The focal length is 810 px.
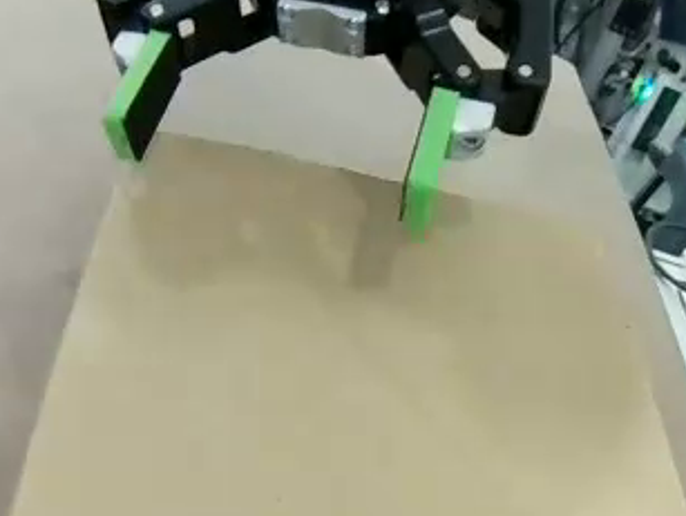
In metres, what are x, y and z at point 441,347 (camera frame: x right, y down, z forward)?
(0.030, 0.027, 0.246)

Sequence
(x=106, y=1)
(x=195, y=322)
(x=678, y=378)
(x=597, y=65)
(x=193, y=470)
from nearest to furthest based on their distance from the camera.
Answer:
(x=193, y=470) < (x=195, y=322) < (x=106, y=1) < (x=678, y=378) < (x=597, y=65)

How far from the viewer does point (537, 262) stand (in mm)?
299

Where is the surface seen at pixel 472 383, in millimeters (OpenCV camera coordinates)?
(39, 37, 239)

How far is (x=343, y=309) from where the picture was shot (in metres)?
0.246

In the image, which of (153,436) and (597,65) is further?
(597,65)

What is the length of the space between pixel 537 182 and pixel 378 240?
0.286 meters

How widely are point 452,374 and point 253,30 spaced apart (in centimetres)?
14.3

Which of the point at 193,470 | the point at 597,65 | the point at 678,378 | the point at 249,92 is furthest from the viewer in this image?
the point at 597,65

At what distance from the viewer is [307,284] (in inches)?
9.87

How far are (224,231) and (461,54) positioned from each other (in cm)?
9.4

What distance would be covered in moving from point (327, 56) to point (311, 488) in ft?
1.446

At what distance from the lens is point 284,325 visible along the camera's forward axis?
23.4cm

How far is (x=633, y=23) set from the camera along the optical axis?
213.5 centimetres

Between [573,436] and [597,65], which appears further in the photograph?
[597,65]

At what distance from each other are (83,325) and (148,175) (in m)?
0.074

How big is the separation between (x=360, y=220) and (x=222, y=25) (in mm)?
85

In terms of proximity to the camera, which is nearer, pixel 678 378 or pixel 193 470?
pixel 193 470

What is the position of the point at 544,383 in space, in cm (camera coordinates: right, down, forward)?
(6.4, 3.9, 24.8)

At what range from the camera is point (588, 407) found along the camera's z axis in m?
0.245

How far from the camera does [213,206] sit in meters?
0.265

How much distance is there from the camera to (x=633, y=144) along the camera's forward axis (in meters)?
2.370

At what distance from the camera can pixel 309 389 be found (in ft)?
0.715
